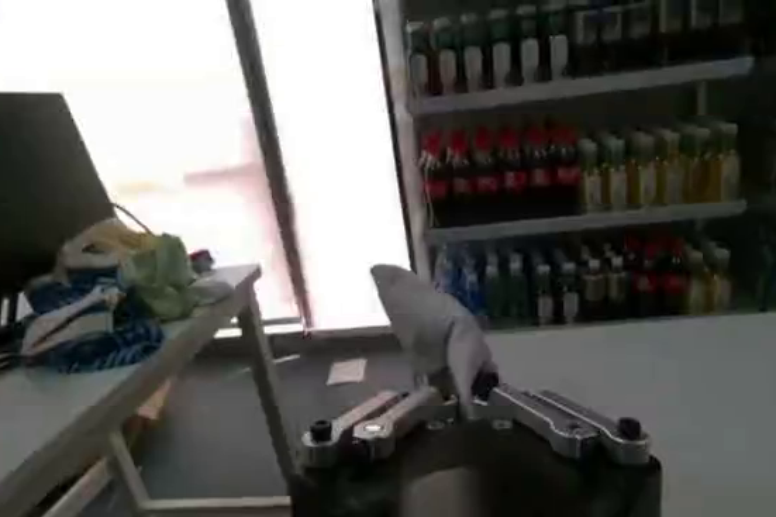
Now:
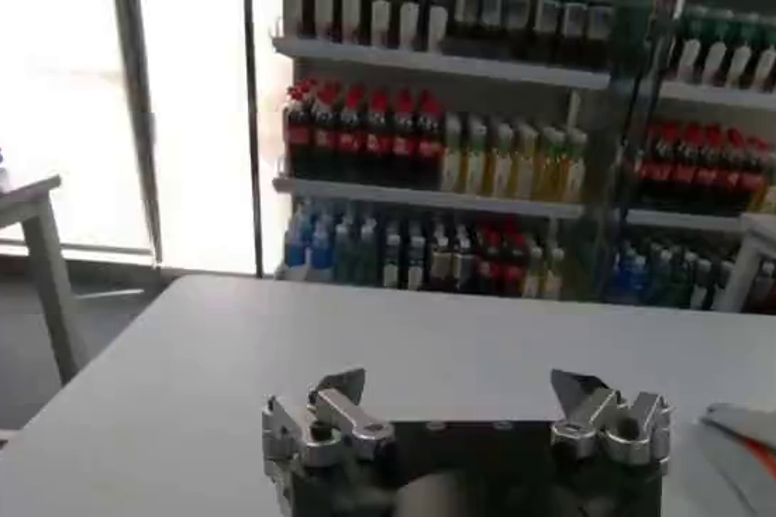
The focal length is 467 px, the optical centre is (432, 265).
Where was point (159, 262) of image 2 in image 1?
[310, 327]
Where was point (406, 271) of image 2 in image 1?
[560, 299]
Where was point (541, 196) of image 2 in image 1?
[694, 199]
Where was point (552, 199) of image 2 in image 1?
[708, 199]
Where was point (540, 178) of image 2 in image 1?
[689, 180]
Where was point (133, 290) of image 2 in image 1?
[289, 357]
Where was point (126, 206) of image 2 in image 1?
[275, 281]
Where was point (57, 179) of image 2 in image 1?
[259, 270]
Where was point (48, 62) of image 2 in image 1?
[204, 170]
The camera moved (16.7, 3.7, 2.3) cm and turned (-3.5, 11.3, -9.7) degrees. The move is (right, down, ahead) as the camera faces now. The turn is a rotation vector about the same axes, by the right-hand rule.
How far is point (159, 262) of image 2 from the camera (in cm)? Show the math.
In image 1: (310, 327)
Lens distortion: small
Corrected for the turn = (310, 327) rotated by (3.5, -11.3, 9.7) degrees = (199, 271)
Disparity in x = 199 - 159 = 40 px
Pixels from centre = 199 - 432 = -233 px
Depth = (focal length × move right - pixels from centre × move ahead) / disparity = (467 × 16.7 - (-233) × 2.3) / 40 = (7798.9 - (-535.9)) / 40 = 8334.8 / 40 = 208.4 cm
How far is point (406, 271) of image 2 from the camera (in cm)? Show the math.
In image 1: (560, 299)
Lens distortion: small
Corrected for the turn = (560, 299) rotated by (3.5, -11.3, 9.7) degrees = (460, 283)
Disparity in x = 460 - 406 = 54 px
Pixels from centre = 460 - 432 = 28 px
Depth = (focal length × move right - pixels from centre × move ahead) / disparity = (467 × 16.7 - 28 × 2.3) / 54 = (7798.9 - 64.4) / 54 = 7734.5 / 54 = 143.2 cm
